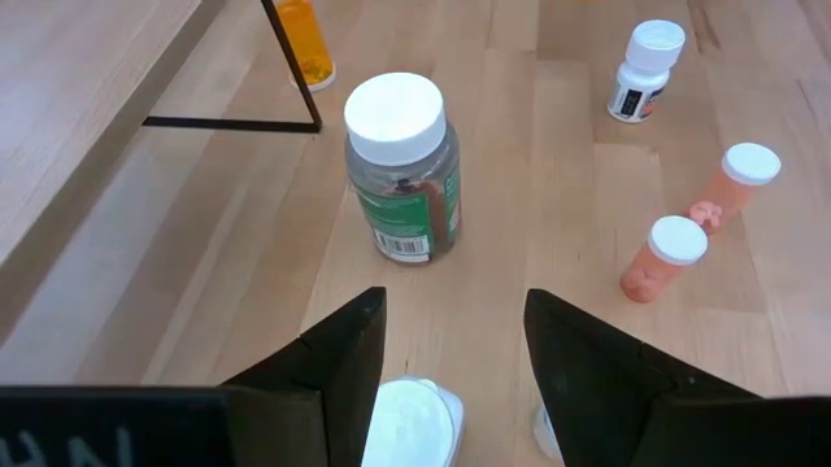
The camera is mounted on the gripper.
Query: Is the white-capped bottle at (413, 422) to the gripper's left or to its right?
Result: left
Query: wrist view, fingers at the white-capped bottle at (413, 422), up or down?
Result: down
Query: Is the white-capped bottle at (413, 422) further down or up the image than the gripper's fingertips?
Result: down
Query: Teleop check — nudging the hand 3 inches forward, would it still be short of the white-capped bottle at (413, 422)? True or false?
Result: false
